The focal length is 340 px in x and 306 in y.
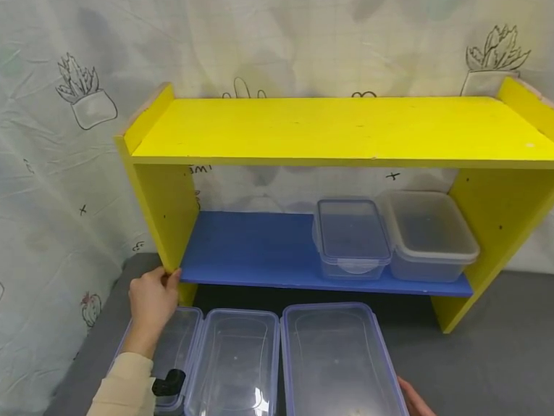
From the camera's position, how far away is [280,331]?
559 mm

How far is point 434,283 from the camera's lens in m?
0.563

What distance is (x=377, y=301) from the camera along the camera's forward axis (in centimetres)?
71.0

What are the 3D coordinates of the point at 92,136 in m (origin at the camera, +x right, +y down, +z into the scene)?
(-0.319, -0.138, 0.572)

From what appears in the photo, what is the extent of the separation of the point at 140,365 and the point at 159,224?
0.220 metres

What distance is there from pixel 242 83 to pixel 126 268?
541mm

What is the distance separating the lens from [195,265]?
1.932ft

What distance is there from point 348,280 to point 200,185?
348mm

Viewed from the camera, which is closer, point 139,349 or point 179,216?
point 139,349

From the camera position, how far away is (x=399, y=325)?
66.0cm

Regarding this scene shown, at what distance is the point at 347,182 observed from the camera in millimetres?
652

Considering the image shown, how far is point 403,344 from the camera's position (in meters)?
0.623

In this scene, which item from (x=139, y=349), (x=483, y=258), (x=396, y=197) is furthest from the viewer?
(x=396, y=197)

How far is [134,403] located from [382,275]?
1.398 feet

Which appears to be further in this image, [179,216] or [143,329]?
[179,216]

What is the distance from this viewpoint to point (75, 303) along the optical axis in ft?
1.897

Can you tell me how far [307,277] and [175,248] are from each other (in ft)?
0.780

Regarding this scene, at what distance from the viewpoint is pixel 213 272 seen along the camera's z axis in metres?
0.575

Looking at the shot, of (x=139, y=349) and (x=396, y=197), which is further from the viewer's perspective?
(x=396, y=197)

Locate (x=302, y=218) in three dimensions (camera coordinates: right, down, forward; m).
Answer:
(0.052, 0.025, 0.711)

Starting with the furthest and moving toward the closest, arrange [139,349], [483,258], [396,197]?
1. [396,197]
2. [483,258]
3. [139,349]

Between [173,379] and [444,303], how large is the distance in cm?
54.6

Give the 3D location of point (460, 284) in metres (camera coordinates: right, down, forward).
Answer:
(0.294, 0.137, 0.561)
